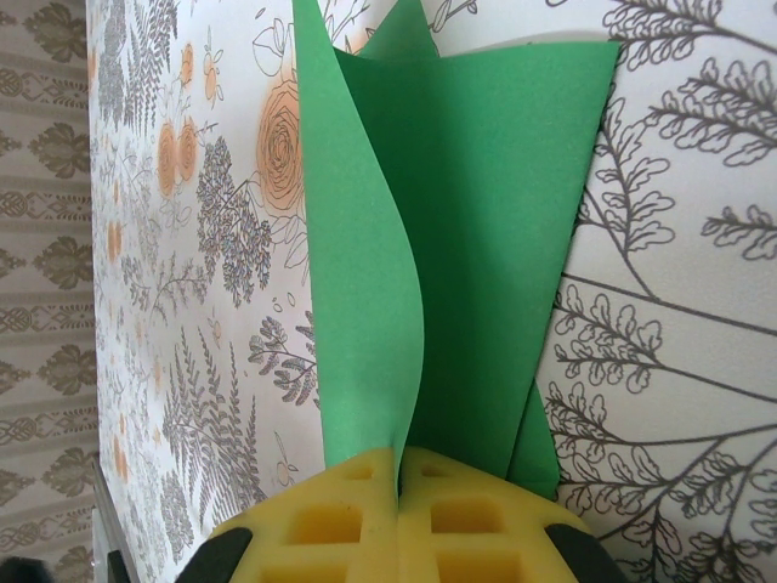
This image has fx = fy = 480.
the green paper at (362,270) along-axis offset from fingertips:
1.9 centimeters
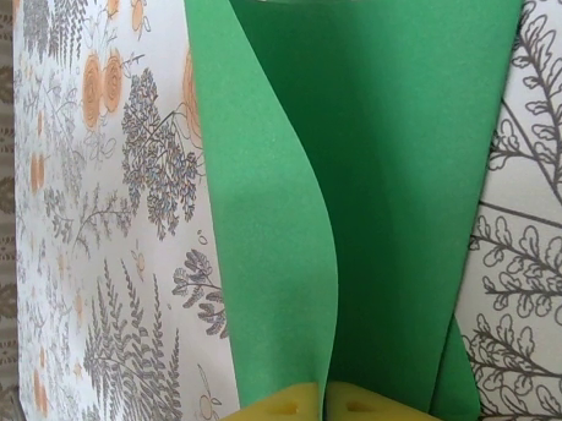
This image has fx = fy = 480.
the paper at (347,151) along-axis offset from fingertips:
1.6 centimeters
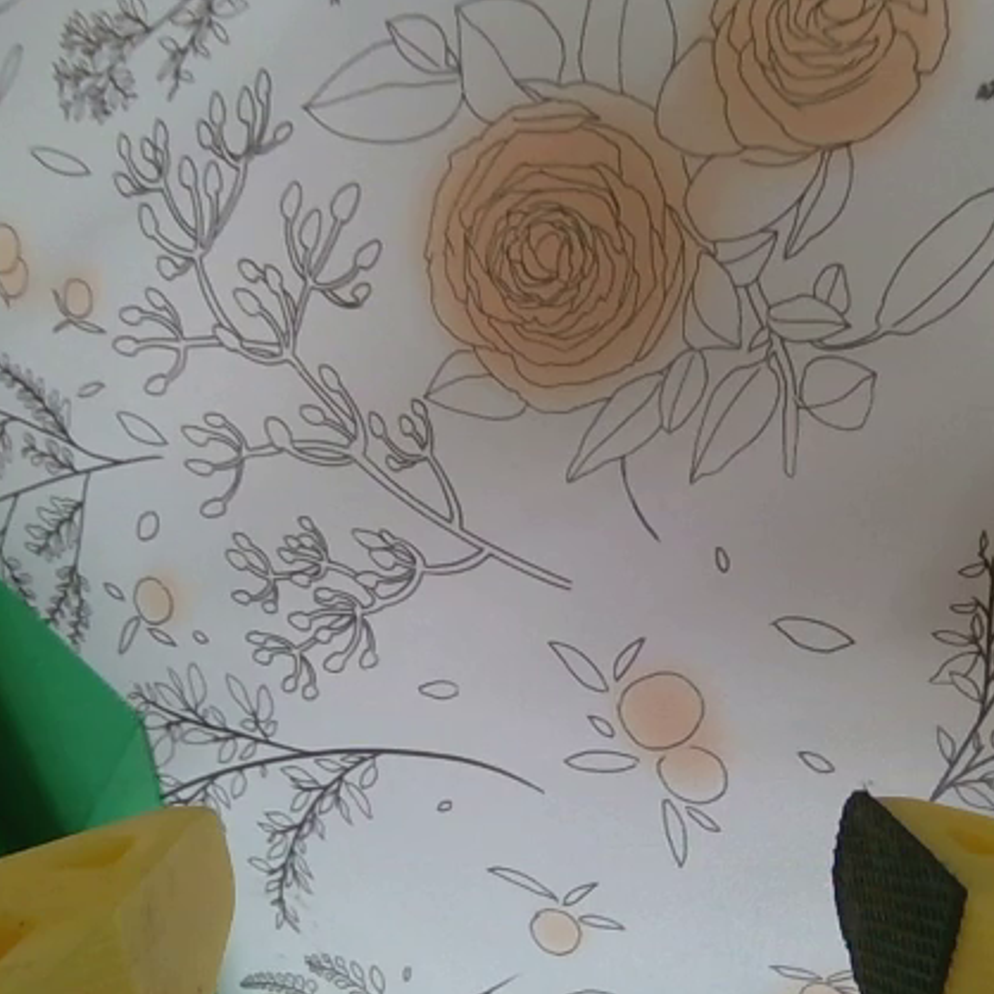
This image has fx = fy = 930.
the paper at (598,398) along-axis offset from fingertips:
5.0 centimeters
